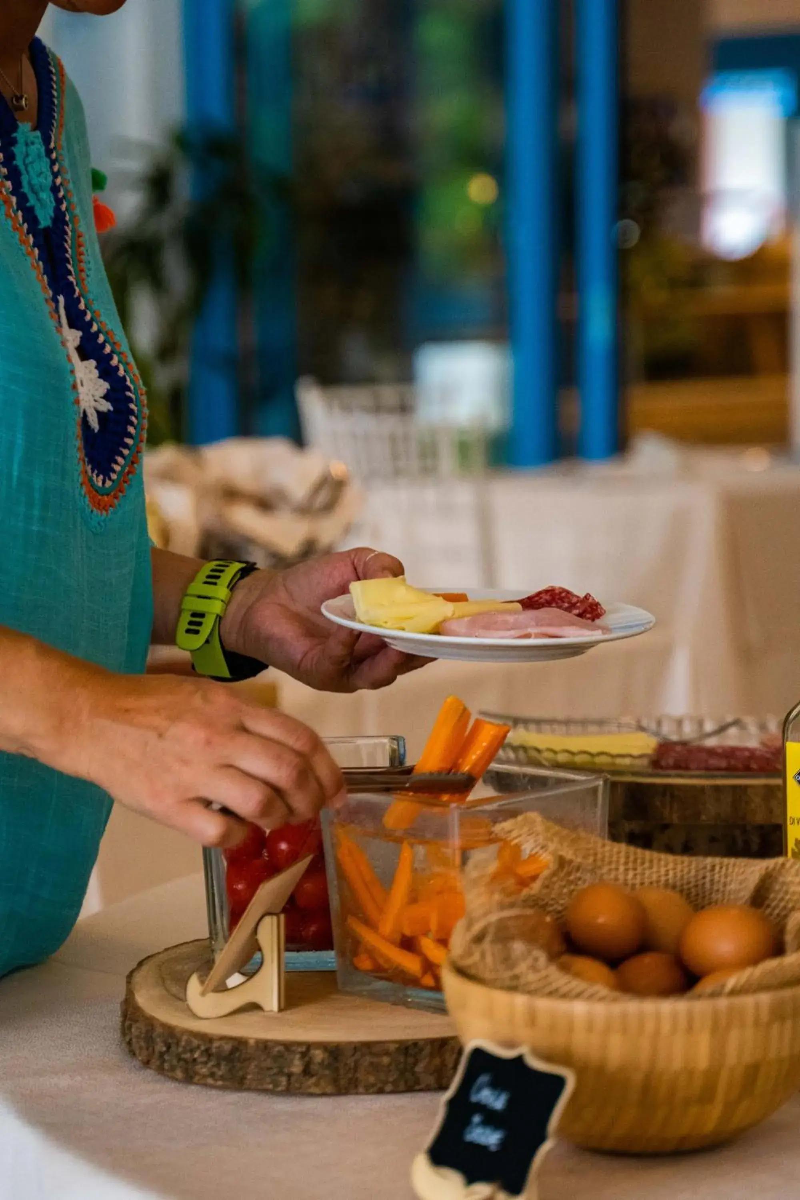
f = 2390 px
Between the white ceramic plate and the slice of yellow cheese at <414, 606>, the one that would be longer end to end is the white ceramic plate.
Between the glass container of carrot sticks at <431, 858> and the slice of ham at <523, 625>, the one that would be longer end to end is the glass container of carrot sticks.
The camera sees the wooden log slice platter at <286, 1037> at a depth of 1.46 m.
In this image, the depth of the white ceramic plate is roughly 1.57 m.
